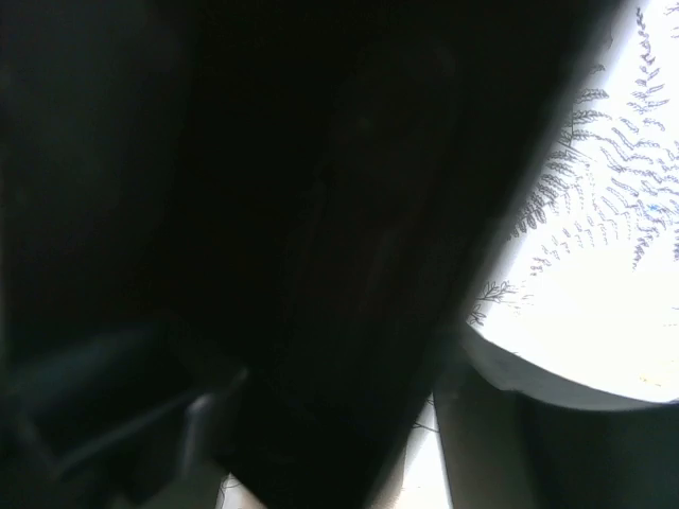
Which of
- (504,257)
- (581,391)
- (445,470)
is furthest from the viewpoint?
(504,257)

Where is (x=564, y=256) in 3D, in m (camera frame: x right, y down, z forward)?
(0.089, -0.001, 0.164)

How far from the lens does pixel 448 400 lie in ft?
0.37

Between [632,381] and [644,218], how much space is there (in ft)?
0.24

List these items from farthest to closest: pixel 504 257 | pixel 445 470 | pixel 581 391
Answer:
pixel 504 257 → pixel 445 470 → pixel 581 391

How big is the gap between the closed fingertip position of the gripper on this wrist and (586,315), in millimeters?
107

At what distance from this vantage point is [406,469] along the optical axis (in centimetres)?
18.2

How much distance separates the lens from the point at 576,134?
0.15m

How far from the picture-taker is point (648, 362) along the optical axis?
0.600 ft

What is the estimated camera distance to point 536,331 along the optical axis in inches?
6.76

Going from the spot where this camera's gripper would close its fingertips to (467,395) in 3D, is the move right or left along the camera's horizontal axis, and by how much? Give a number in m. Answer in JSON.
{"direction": "right", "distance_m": 0.031}

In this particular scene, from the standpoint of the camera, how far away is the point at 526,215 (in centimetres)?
15.8

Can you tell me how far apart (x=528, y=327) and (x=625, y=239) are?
52 millimetres

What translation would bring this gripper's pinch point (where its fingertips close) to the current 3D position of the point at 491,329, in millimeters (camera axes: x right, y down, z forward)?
(63, 9, 20)

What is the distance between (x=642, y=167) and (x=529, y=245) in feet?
0.17

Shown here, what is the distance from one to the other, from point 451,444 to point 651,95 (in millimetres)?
144

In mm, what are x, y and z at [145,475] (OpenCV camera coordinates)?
(-33, 37, 70)

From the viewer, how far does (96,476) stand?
59 millimetres

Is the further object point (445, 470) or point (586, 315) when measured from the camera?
point (586, 315)

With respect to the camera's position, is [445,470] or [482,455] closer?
[482,455]

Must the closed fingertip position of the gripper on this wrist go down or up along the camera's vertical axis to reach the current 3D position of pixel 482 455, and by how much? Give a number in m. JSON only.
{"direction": "down", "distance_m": 0.022}

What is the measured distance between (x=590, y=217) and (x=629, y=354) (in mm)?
68

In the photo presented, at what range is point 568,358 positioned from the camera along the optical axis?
177 millimetres

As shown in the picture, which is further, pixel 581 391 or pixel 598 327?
pixel 598 327

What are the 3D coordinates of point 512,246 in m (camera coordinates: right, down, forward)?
(0.067, -0.005, 0.160)

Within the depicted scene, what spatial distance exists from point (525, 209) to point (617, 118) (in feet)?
0.15

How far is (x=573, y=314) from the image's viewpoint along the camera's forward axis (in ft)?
0.56
